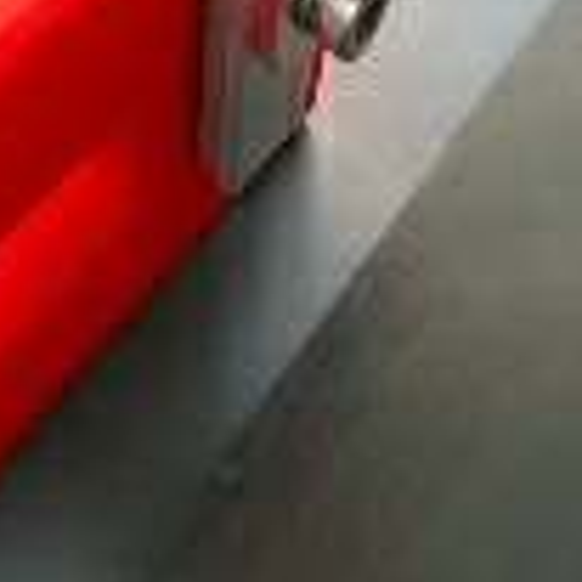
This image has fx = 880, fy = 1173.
Let me check the distance from the point at (x=409, y=454) to the point at (x=274, y=341). (in centimeters)
Answer:
Around 5.1 centimetres.
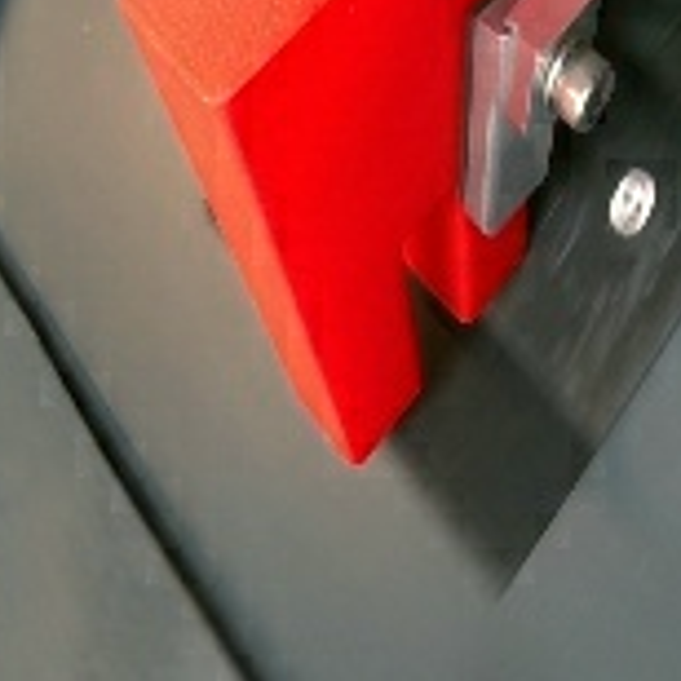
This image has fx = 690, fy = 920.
Let me check the distance from the point at (x=594, y=417) to the point at (x=196, y=466). (in centimeters)
Answer:
Around 16.4 centimetres.
